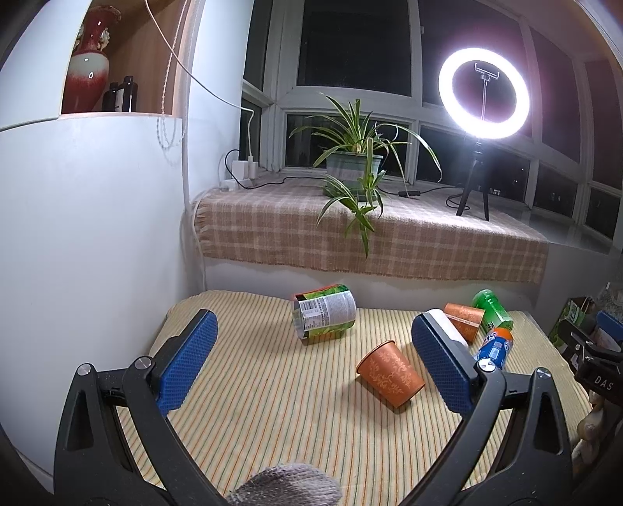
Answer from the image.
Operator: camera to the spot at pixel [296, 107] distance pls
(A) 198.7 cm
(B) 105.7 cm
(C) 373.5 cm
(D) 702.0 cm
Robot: B
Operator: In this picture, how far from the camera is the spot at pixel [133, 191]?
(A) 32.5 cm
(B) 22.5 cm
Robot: A
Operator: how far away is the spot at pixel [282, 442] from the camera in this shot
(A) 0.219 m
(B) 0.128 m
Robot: A
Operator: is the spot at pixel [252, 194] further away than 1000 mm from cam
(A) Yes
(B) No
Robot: B
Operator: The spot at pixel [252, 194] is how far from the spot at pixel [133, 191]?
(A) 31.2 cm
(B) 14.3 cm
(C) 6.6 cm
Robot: A
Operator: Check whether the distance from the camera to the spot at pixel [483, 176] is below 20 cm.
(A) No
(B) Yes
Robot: A
